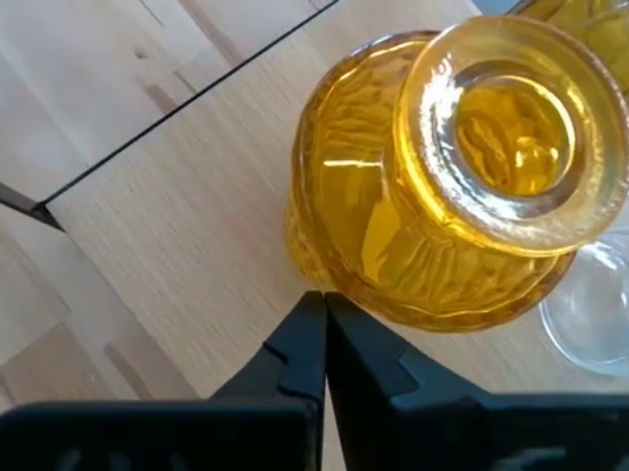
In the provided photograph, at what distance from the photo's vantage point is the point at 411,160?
83 millimetres

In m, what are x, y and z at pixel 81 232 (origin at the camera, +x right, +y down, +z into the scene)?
(-0.086, -0.001, 0.153)

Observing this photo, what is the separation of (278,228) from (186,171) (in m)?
0.042

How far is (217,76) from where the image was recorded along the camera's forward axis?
21.8 centimetres

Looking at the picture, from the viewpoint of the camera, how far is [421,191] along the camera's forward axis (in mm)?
85

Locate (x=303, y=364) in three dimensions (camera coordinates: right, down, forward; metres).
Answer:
(-0.002, 0.020, 0.067)

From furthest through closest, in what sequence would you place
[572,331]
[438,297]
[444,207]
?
[572,331] → [438,297] → [444,207]

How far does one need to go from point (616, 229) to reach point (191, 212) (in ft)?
0.609

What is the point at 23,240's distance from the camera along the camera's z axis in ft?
0.618

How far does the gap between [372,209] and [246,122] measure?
0.089 meters

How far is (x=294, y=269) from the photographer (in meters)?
0.169

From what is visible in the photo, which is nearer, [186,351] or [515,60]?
[515,60]

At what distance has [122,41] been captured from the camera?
0.211 m

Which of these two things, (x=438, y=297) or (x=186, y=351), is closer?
(x=438, y=297)

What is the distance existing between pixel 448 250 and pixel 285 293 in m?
0.080

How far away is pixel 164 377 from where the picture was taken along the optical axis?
7.60 inches

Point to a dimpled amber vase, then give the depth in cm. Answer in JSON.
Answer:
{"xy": [458, 184], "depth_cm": 8.4}

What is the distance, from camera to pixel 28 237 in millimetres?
189
